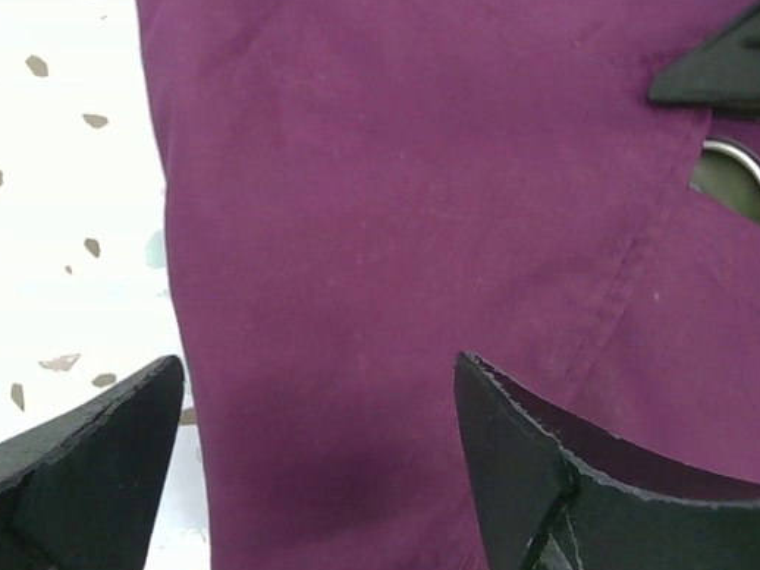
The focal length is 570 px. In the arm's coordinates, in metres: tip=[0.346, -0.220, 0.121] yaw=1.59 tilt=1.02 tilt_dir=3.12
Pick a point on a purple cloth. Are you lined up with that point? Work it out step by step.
Purple cloth: at (421, 161)
Going straight down, the gripper lands at: (315, 365)
Gap right in the image ≈ 0.042 m
Gap up in the image ≈ 0.080 m
Image right, in the arm's axes = (cos(yaw), sin(yaw)) = (cos(1.59), sin(1.59)) = (-0.019, 1.000)
Image up, in the arm's axes = (-sin(yaw), cos(yaw)) = (-1.000, -0.019)
Move = gap right × image right + gap up × image up = 0.042 × (-0.019, 1.000) + 0.080 × (-1.000, -0.019) = (-0.081, 0.040) m
Goal = tip + move = (0.346, -0.220) + (-0.081, 0.040) = (0.265, -0.180) m
Distance to move = √((-0.081)² + 0.040²) = 0.090 m
Lined up (within 0.02 m)? 0.090 ≥ 0.02, so no
